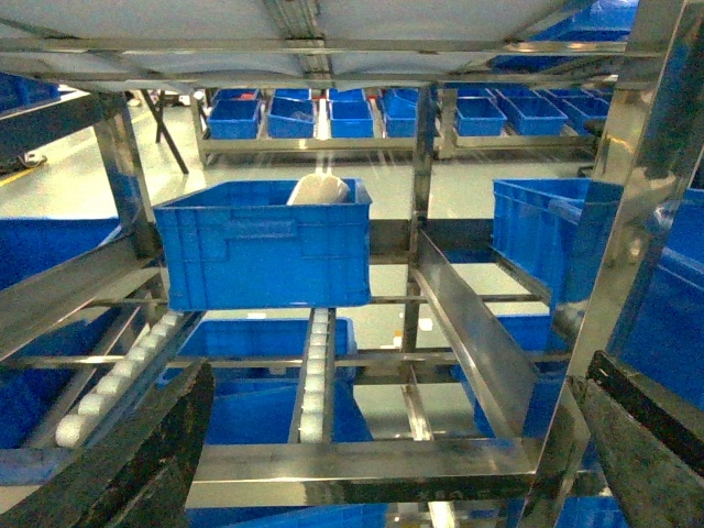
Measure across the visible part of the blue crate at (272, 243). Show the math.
Real span ~ 30.0 cm
Edges: (164, 247), (369, 241)
Apparent span = sqrt((369 - 164)**2 + (247 - 241)**2) = 205 px
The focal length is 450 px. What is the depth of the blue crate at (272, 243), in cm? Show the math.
Distance = focal length * real span / apparent span = 450 * 30.0 / 205 = 65.9 cm
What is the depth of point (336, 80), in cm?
68.2
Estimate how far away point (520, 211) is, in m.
0.888
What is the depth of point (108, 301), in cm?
85.6
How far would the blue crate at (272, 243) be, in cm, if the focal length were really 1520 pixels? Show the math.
Distance = focal length * real span / apparent span = 1520 * 30.0 / 205 = 222.4 cm
